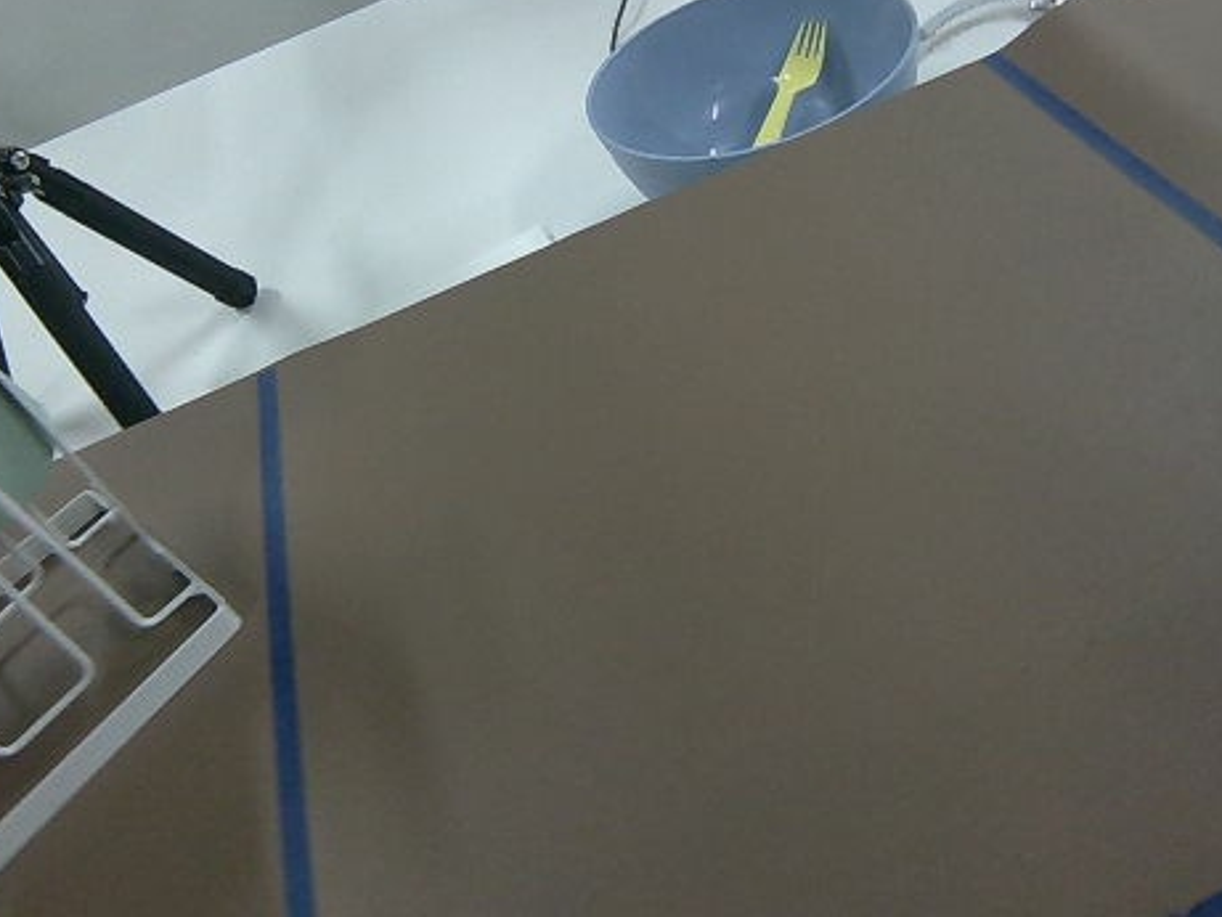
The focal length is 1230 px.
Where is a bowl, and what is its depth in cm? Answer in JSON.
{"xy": [677, 107], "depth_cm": 77.1}
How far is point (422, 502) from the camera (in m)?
0.506
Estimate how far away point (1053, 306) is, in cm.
48.0
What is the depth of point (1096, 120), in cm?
55.8
